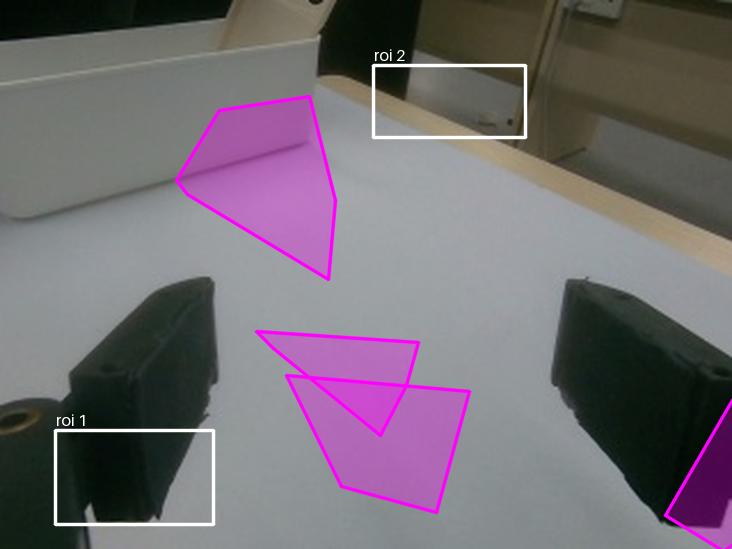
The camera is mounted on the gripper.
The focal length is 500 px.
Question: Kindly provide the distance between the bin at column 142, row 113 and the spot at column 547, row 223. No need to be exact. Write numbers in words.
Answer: three hundred eleven millimetres

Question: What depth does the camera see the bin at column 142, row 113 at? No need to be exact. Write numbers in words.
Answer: three hundred forty-two millimetres

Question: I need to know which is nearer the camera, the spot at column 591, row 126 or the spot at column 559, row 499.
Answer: the spot at column 559, row 499

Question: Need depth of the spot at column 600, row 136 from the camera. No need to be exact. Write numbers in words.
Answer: two thousand four hundred nine millimetres

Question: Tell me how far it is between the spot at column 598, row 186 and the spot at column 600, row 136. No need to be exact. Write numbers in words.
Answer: two thousand one hundred eighty-three millimetres

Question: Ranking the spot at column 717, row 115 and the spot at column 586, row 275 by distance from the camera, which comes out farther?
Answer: the spot at column 717, row 115

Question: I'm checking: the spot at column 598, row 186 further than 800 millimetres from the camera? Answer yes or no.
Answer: no

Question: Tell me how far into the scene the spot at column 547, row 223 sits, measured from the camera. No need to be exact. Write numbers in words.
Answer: three hundred ninety-two millimetres

